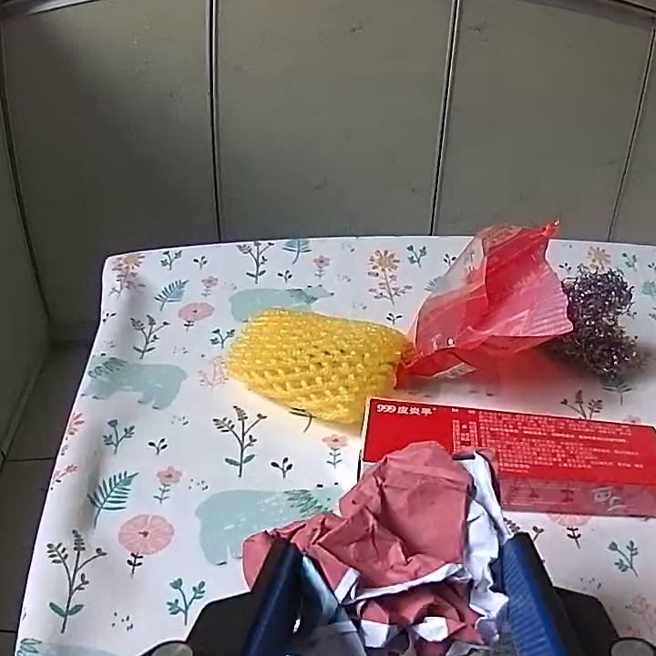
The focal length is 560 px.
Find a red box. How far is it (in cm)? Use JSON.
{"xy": [552, 464], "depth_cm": 22.7}
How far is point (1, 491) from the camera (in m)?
0.737
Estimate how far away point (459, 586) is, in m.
0.115
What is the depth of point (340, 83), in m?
0.811
